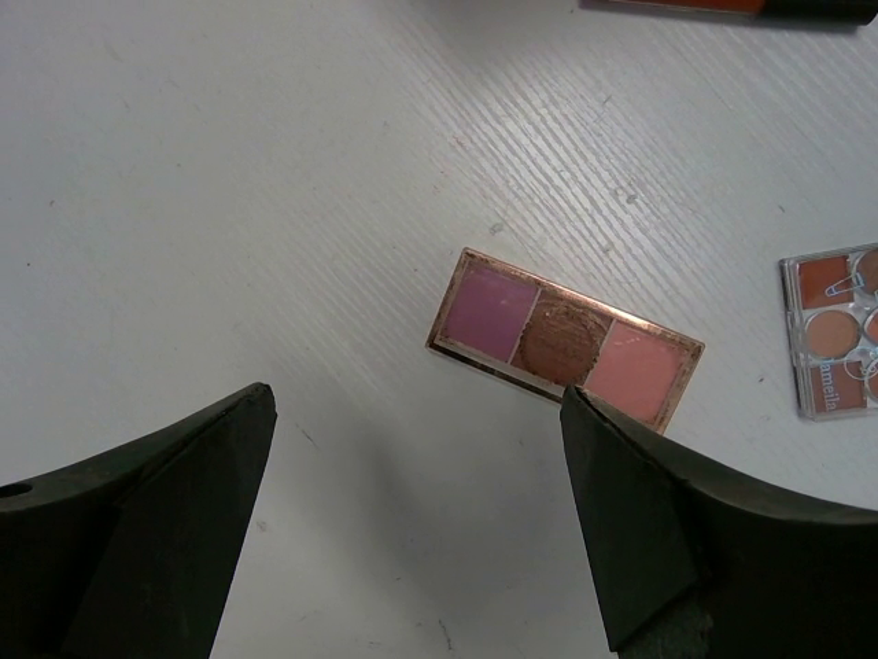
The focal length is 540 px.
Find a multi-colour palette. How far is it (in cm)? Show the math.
Position in the image: (511, 323)
Edges: (445, 297), (683, 393)
Size in pixels = √((683 − 445)² + (393 − 297)²) = 257 px
True size ≈ 10.7 cm
Distance from the camera = focal length × true size ÷ size in pixels = 540 × 10.7 ÷ 257 = 22.5 cm
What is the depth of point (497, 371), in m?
0.233
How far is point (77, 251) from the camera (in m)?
0.264
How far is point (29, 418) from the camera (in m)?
0.279
